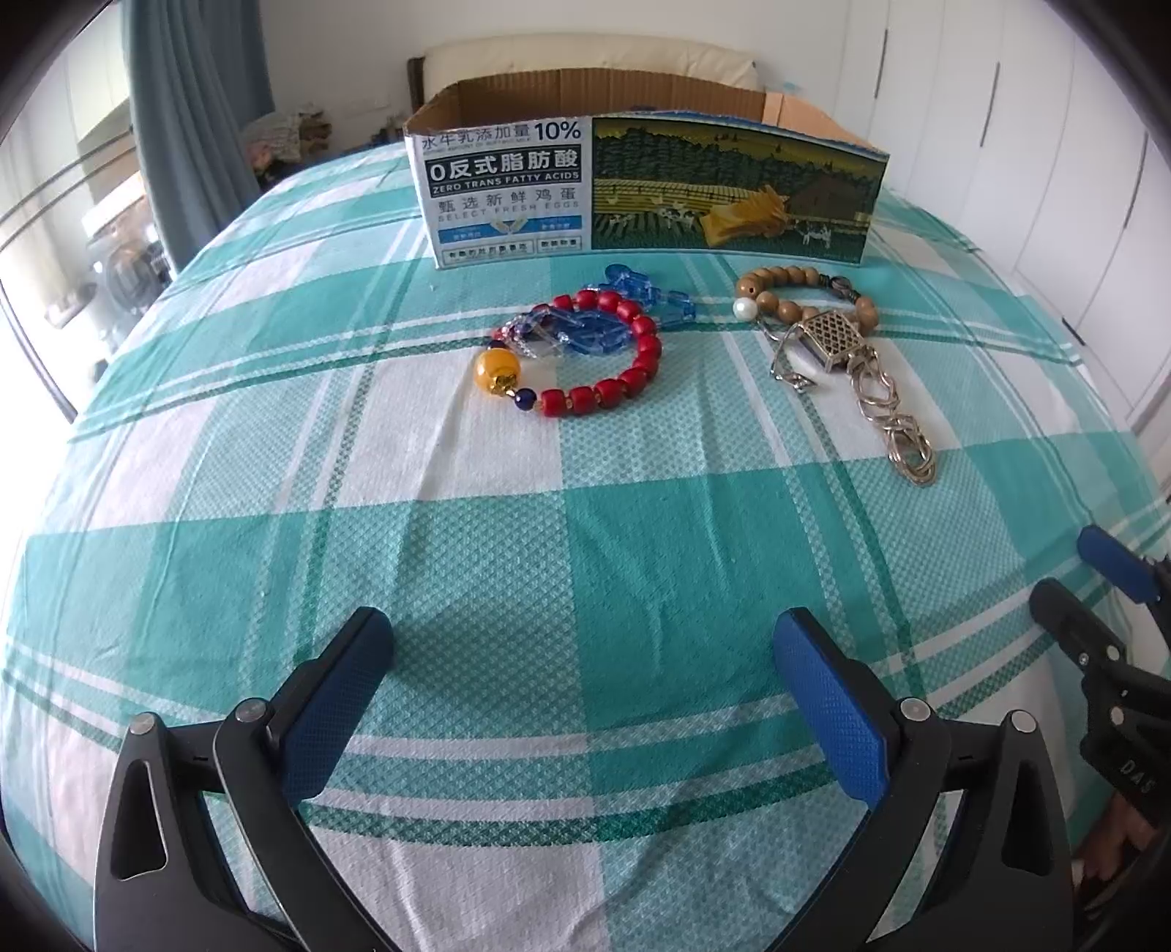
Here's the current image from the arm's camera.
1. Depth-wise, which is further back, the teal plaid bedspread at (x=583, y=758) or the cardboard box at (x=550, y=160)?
the cardboard box
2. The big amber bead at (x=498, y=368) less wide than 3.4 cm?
yes
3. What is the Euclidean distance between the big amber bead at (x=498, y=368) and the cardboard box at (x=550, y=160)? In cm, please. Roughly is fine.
12 cm
